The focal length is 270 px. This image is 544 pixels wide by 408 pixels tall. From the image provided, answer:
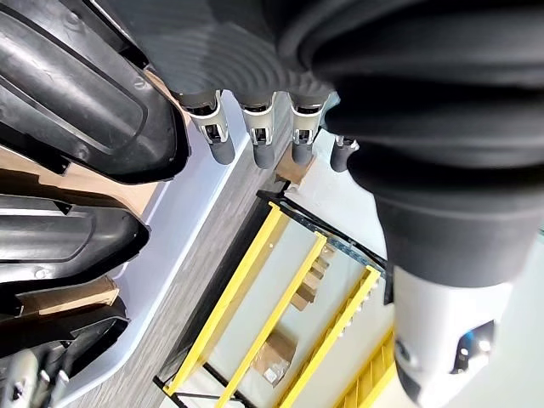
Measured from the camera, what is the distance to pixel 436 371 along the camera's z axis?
68 mm

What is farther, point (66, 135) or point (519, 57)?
point (66, 135)

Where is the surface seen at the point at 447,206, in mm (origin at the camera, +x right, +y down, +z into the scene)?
(32, -2, 51)

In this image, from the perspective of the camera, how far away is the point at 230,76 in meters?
0.087

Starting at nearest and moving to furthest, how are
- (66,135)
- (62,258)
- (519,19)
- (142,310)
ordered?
(519,19), (66,135), (62,258), (142,310)

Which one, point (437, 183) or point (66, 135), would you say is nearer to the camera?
point (437, 183)

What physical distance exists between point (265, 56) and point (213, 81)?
0.080 feet

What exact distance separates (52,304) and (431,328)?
407 millimetres

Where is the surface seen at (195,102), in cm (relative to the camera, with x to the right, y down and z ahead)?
(-3.6, -5.1, 11.7)

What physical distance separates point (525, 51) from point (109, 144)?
34.4 cm

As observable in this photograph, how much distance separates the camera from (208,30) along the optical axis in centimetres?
6.9

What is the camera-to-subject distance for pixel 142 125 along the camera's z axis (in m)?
0.310

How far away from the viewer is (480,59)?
40 millimetres

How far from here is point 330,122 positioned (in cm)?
7.0

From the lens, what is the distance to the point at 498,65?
4.0 cm

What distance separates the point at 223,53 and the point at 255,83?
0.015 metres

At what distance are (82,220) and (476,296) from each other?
381 mm

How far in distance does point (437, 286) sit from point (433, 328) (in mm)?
12

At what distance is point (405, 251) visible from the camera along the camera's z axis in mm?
63

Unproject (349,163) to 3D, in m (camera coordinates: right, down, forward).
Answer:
(0.019, -0.015, 0.072)

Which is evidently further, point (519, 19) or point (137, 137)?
point (137, 137)

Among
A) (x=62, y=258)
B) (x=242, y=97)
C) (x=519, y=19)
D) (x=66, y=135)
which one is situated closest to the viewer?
(x=519, y=19)

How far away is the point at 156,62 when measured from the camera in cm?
8.6
